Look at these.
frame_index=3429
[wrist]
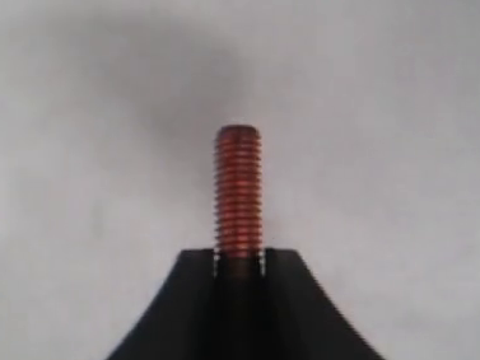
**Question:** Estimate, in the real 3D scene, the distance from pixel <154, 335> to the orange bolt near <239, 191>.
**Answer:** 0.031 meters

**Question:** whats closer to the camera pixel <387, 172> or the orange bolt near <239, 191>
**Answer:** the orange bolt near <239, 191>

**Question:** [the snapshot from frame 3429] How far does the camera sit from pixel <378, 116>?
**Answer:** 0.148 meters

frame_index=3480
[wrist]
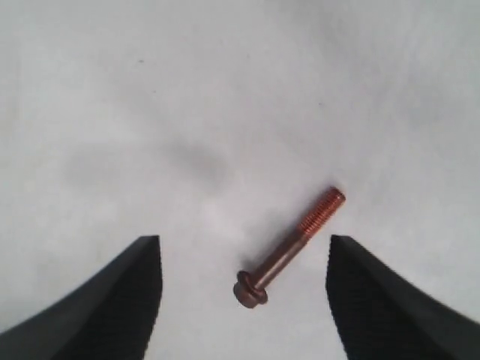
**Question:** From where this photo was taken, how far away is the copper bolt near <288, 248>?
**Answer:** 0.184 meters

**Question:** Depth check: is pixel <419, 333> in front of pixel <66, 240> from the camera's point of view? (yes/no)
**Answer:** yes

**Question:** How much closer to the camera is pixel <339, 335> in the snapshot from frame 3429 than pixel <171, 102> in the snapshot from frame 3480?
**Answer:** 0.099 meters

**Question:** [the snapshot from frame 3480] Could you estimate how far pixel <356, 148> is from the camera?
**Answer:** 0.174 meters

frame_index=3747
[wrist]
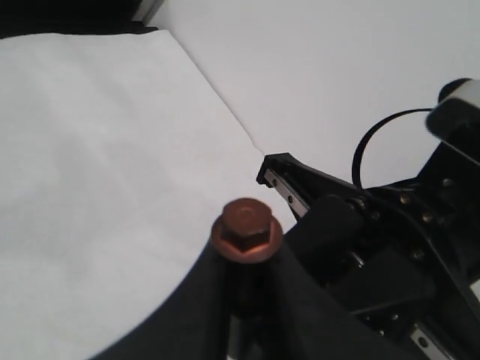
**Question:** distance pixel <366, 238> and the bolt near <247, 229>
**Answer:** 0.099 meters

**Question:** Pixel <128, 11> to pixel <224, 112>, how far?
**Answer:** 0.251 meters

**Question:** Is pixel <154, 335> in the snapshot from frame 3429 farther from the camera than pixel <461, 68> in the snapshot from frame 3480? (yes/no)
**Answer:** no

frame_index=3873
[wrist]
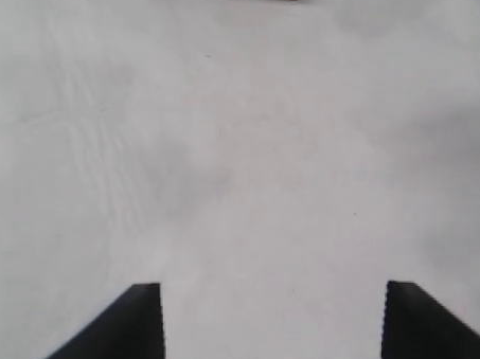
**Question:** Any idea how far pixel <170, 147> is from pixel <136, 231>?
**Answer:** 0.074 meters

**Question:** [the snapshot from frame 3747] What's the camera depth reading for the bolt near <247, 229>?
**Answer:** 0.092 meters

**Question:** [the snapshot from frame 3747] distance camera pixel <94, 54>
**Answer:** 0.559 meters

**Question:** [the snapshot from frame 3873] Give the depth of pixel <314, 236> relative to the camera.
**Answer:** 0.443 meters

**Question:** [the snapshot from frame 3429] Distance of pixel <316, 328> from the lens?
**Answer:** 0.089 meters

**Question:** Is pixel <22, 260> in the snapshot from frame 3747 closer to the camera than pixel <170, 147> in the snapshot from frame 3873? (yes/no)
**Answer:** yes

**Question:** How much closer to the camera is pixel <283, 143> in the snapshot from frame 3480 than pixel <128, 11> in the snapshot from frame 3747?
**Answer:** 0.502 meters

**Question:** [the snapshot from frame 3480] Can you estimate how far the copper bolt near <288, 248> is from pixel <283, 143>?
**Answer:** 0.053 meters

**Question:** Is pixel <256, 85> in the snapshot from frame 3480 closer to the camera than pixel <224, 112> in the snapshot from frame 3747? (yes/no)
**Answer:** yes

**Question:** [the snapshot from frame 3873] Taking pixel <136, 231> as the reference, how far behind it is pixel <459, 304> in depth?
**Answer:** 0.065 meters

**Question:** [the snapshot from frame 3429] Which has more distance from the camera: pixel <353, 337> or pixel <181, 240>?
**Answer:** pixel <181, 240>

